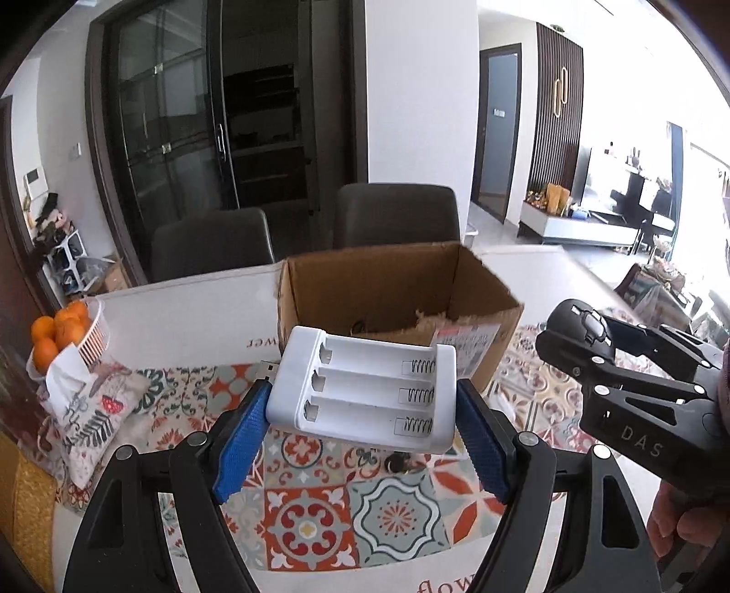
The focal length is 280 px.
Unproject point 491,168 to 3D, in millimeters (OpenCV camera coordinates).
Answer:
(1746, -1910, 3144)

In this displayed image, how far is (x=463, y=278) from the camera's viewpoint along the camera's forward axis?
1.190 ft

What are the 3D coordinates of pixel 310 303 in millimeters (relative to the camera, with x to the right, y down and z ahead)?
(-69, -10, 371)

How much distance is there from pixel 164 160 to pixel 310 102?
0.880 m

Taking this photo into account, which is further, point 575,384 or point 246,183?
point 246,183

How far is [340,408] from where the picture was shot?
0.110m

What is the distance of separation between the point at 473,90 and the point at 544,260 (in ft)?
3.573

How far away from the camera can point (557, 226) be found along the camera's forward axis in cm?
204.2

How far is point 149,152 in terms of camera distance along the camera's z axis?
1044 mm

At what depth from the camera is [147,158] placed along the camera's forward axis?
3.482 feet

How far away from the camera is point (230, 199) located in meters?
1.345

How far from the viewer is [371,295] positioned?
0.381 m

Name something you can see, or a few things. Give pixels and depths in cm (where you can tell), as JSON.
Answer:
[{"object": "patterned pouch", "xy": [96, 420]}, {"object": "white battery charger", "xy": [365, 392], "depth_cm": 11.4}, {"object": "cardboard box", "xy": [397, 292], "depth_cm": 38.5}]

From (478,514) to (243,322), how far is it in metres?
0.464

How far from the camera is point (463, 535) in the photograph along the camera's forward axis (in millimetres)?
207

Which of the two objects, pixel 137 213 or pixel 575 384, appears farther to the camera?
pixel 137 213

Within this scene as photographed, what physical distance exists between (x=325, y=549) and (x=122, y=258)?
6.290 feet

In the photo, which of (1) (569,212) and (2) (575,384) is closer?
(2) (575,384)
